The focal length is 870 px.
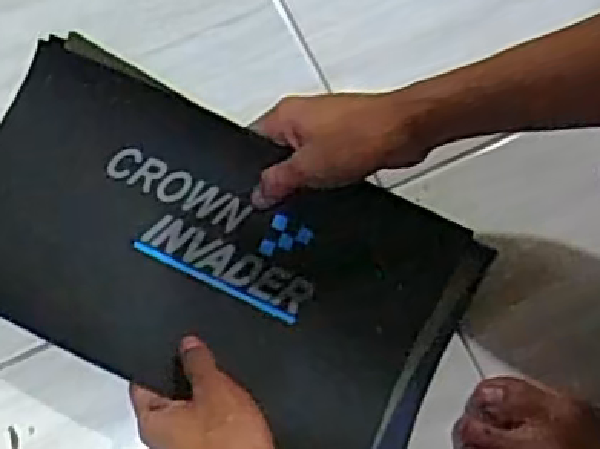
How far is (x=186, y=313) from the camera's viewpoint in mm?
596

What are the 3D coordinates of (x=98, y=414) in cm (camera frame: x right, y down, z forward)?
(-13.2, 12.6, 56.5)

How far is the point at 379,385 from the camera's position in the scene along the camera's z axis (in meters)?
0.59

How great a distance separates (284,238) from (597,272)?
0.22 meters

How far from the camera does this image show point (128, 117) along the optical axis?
0.62 meters

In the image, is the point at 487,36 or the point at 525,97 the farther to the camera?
the point at 487,36

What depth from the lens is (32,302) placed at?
0.57 m

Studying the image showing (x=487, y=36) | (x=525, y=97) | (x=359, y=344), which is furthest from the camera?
(x=487, y=36)

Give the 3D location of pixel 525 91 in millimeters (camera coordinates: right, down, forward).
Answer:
(127, -76, 518)

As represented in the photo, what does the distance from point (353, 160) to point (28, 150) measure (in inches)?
9.29

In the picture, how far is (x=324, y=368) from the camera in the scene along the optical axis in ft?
1.95

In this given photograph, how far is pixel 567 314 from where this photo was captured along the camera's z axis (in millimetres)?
627

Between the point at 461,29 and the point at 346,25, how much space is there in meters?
0.09

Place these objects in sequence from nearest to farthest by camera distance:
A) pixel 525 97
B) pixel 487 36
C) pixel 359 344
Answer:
pixel 525 97, pixel 359 344, pixel 487 36

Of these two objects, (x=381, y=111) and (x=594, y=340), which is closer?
(x=381, y=111)

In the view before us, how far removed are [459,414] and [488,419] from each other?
19mm

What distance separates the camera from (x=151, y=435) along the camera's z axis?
51.0cm

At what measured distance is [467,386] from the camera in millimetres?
606

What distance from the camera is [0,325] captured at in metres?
0.57

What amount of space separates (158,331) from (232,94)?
7.17 inches

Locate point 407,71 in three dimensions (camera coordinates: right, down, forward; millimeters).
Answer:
(80, -116, 673)

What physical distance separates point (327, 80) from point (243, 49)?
0.07 metres

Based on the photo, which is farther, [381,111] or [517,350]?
[517,350]
